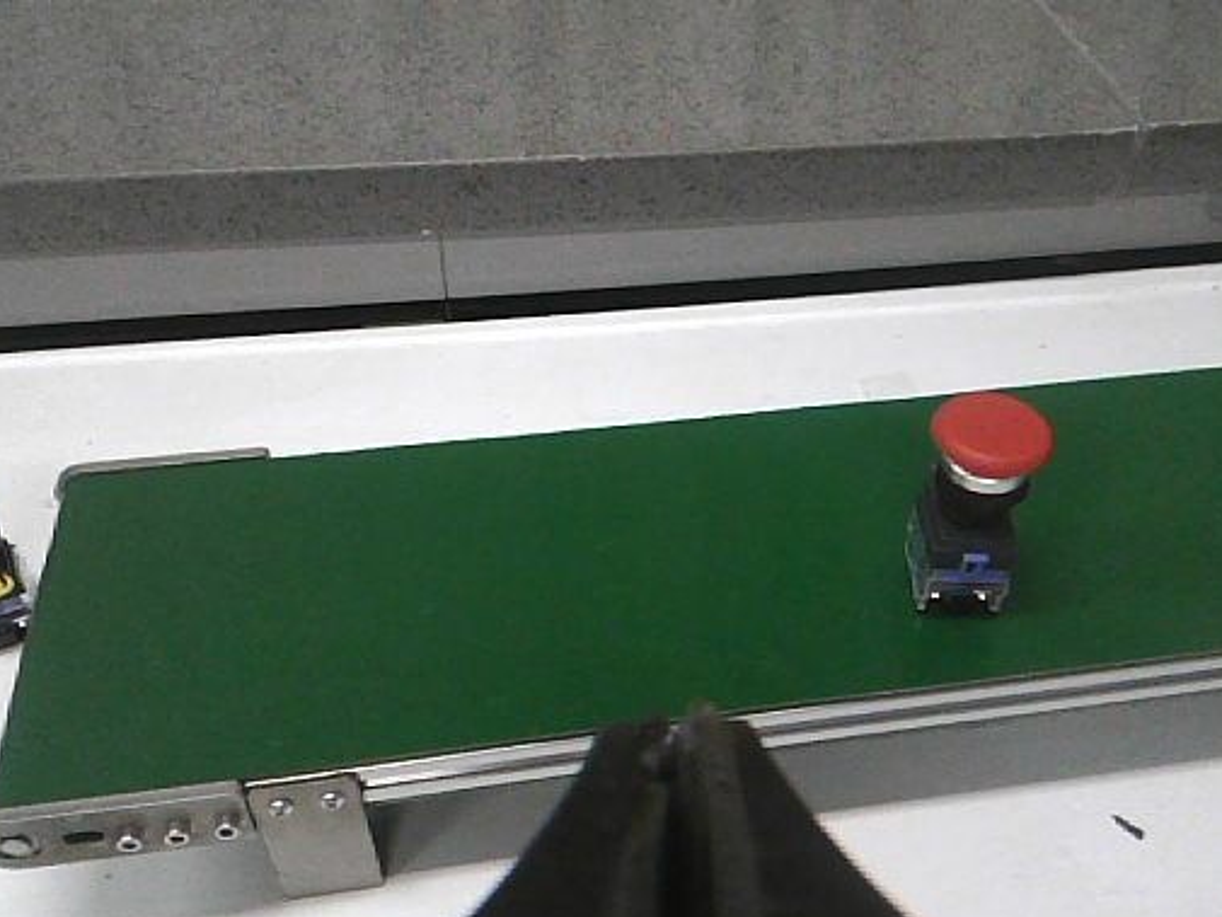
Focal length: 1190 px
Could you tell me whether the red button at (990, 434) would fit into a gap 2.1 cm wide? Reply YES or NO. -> NO
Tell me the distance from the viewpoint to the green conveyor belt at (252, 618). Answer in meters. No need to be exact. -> Looks like 0.42 m.
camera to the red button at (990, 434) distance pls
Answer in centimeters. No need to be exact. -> 40 cm from the camera.
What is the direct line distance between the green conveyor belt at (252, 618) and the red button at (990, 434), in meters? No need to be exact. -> Around 0.26 m.
